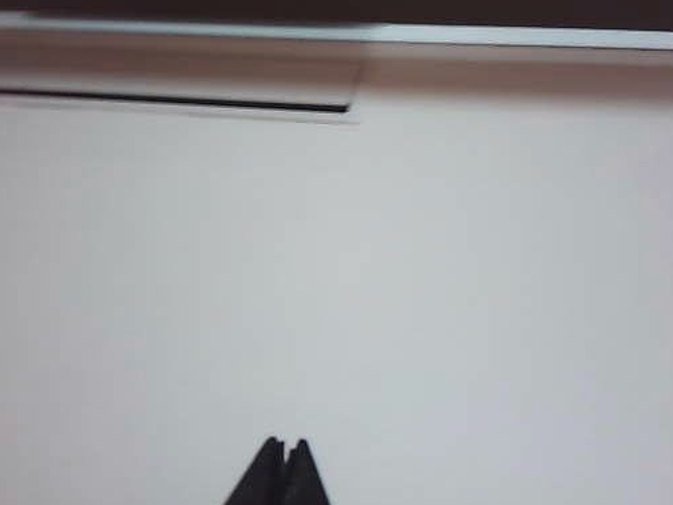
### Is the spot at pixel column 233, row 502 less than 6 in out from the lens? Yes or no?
yes

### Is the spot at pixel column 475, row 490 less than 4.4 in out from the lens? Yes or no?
no

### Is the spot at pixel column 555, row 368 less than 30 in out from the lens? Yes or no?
yes

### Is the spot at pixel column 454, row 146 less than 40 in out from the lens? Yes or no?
yes

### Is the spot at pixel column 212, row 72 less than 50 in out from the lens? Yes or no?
yes

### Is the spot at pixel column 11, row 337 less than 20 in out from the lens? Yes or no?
yes

